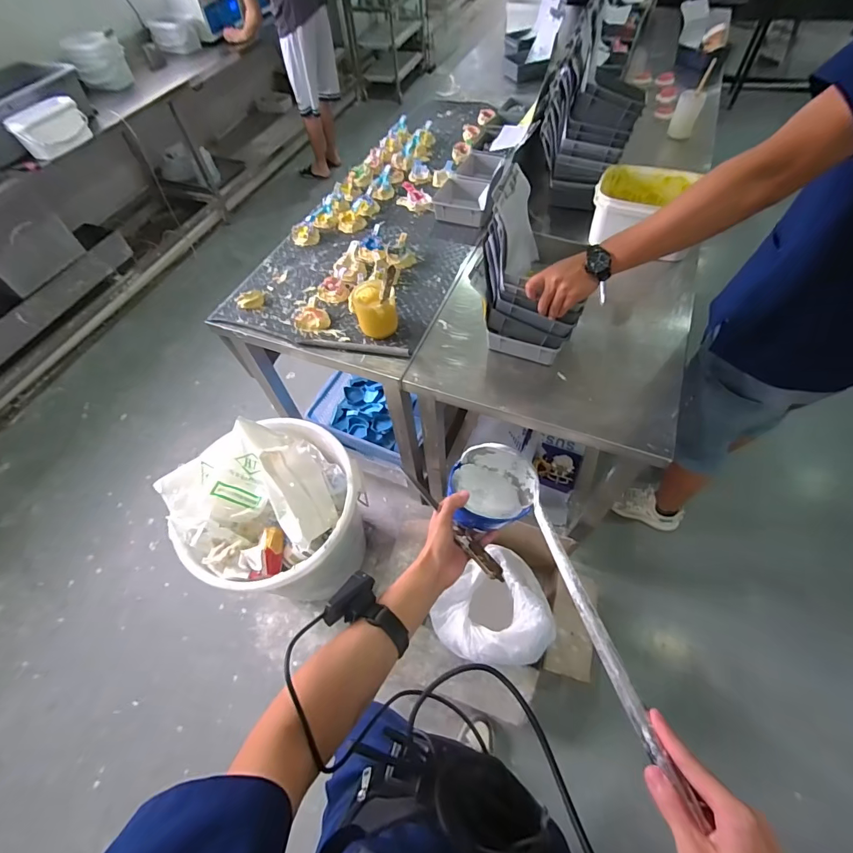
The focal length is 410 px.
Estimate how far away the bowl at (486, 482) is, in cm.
61.0
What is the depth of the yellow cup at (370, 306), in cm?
104.0
